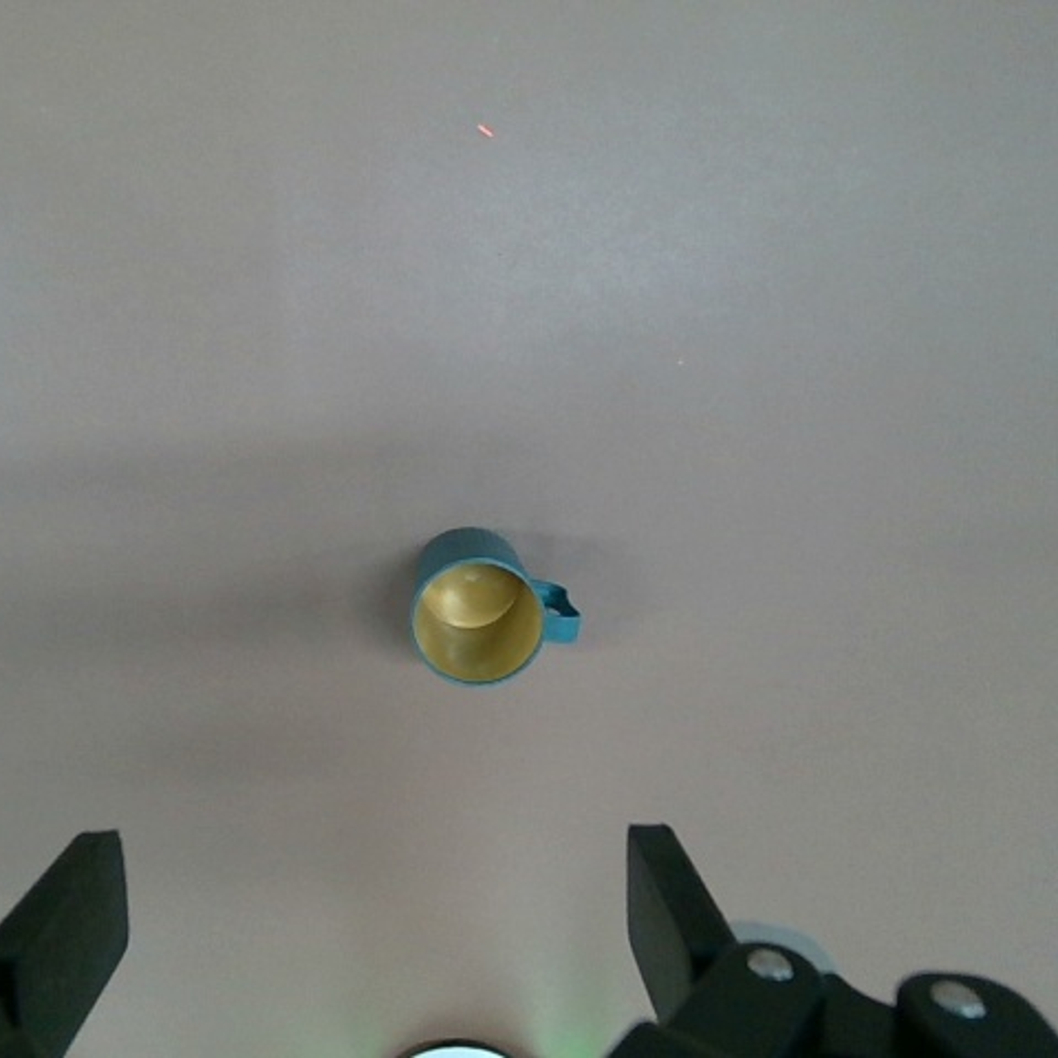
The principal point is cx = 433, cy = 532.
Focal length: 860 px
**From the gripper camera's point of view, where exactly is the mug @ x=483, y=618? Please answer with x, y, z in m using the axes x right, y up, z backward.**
(0.035, -0.060, -0.596)

